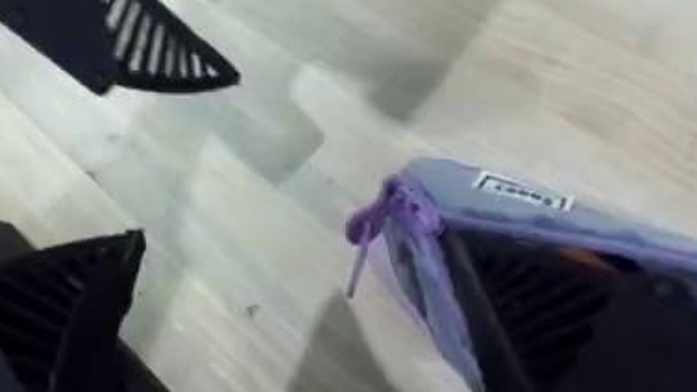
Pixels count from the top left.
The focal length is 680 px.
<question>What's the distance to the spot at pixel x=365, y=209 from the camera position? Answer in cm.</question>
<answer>Estimated at 34.4 cm.</answer>
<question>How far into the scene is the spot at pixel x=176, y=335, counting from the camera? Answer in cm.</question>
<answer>Roughly 38.3 cm from the viewpoint.</answer>
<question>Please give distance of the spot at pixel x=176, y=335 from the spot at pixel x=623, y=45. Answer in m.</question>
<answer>0.282 m</answer>
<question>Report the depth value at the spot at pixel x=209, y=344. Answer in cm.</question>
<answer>Approximately 37.5 cm.</answer>
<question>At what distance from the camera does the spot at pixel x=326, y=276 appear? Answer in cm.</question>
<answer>The depth is 36.3 cm.</answer>
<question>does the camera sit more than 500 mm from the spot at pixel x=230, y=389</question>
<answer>Nope</answer>
